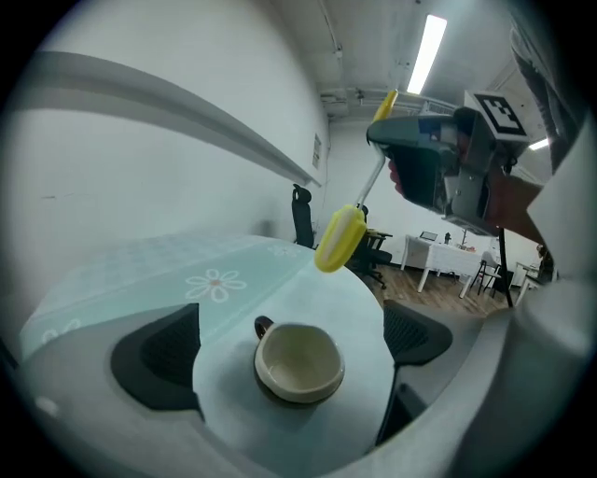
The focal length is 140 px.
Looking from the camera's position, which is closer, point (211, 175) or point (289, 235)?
point (211, 175)

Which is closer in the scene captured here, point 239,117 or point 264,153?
point 239,117

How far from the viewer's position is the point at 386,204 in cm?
264.5

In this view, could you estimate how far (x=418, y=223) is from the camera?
2444 mm

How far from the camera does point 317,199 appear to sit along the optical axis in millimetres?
2991

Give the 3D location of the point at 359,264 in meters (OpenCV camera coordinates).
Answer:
(0.969, 0.458, 2.115)

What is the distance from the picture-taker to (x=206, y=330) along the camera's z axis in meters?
0.18

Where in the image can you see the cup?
[298, 362]

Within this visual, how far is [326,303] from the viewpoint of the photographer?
0.990ft

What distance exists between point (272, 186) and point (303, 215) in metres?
0.53

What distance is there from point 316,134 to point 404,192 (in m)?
2.66

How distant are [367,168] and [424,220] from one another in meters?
1.68

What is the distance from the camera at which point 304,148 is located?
5.946 feet

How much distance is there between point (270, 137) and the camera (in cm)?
108.4

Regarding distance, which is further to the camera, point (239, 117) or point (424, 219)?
point (424, 219)

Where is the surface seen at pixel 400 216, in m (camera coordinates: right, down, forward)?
(2.143, -0.421, 2.566)

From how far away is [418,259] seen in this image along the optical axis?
253.5cm

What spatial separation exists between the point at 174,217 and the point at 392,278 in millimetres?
2969
